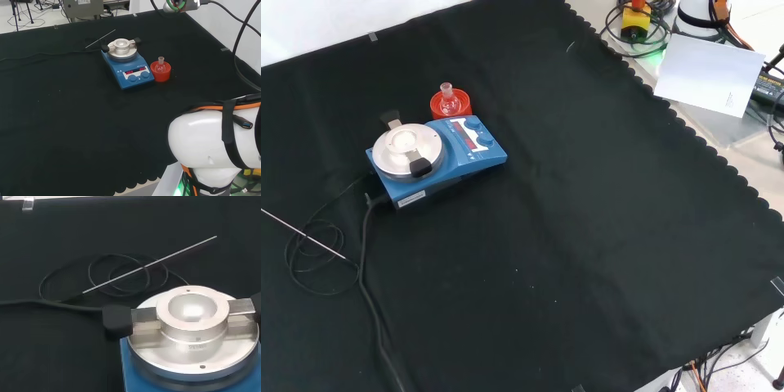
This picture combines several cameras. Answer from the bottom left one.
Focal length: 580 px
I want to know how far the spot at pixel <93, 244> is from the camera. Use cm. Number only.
94.6
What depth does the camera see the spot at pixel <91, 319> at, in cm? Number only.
79.1
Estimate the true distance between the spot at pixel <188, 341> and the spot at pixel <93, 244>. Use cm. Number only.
39.6
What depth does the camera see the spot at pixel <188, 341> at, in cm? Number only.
59.1
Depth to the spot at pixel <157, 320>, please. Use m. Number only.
0.610
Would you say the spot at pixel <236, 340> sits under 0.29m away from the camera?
No
